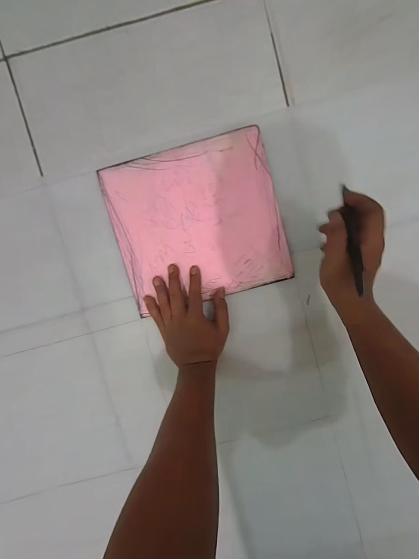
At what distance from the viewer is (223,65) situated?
39.1cm

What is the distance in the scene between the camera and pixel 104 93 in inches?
15.23

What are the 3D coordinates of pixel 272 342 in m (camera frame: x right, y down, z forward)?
(0.111, 0.110, 0.436)

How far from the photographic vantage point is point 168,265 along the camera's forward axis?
0.396 m

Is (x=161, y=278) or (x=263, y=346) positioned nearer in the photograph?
(x=161, y=278)

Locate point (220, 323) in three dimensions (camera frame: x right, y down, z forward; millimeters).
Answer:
(17, 68, 377)

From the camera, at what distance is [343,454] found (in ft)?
1.388

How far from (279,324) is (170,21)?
1.663ft

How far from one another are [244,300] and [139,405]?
0.250m

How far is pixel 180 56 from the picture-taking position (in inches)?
15.19

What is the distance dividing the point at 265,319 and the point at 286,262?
11.1 centimetres

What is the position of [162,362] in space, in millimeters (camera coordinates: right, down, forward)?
(-76, 136, 407)

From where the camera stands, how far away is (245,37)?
1.252ft

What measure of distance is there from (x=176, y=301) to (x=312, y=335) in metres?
0.228

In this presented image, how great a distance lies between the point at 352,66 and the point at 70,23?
44.7 centimetres

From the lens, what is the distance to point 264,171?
37.9 cm

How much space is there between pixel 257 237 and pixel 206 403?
0.814ft

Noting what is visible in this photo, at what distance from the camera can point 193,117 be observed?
1.336 ft

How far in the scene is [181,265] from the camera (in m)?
0.395

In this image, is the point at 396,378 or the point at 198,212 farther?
the point at 198,212

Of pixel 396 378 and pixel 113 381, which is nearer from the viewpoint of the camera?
pixel 396 378
